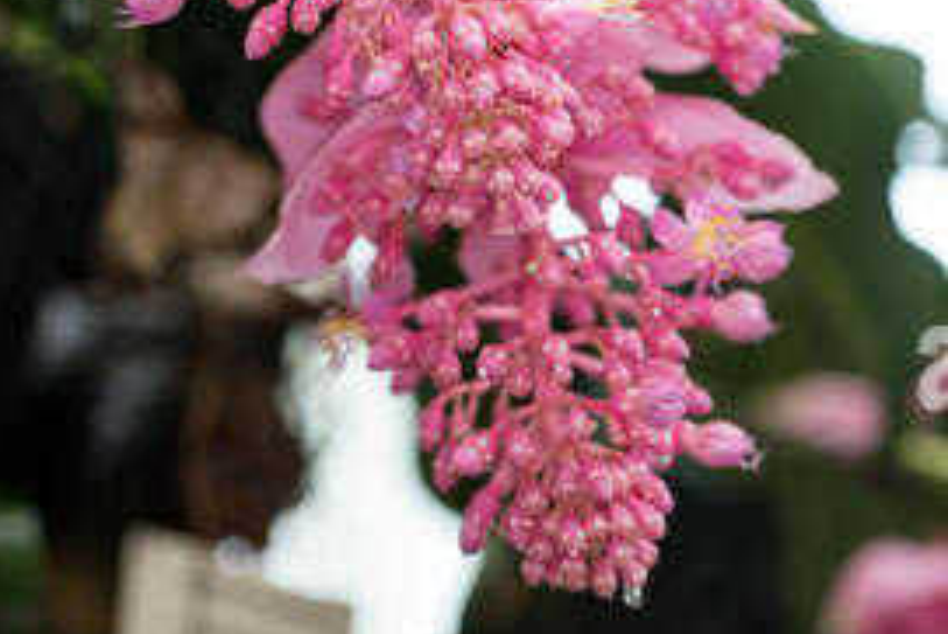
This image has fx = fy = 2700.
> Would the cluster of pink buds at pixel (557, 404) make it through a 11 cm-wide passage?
Yes.
